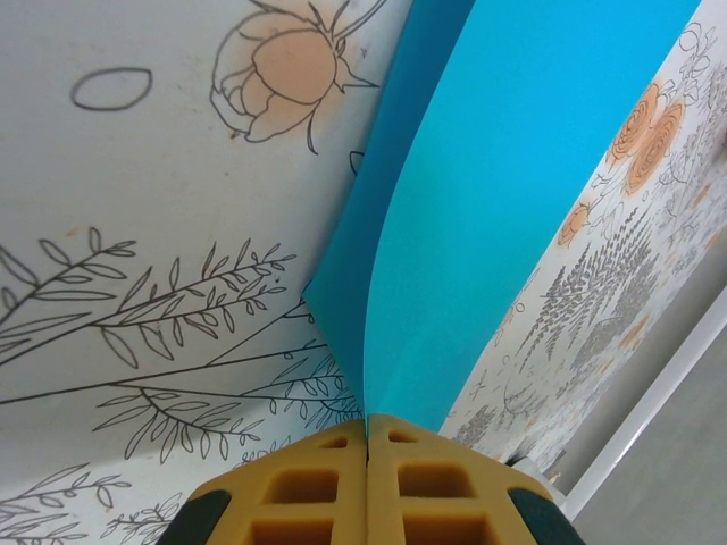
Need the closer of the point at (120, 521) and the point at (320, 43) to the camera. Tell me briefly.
the point at (320, 43)
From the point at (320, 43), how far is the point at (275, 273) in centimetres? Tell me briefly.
Around 3.7 cm, point to point.
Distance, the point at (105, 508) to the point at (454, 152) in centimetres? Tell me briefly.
About 9.4 cm, straight-line.
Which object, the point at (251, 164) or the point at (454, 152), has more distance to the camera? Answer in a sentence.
The point at (454, 152) is deeper.
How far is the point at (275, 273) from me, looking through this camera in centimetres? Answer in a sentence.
I'd estimate 7.9 cm.
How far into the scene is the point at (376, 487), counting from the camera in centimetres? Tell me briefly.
Around 6.3 cm.
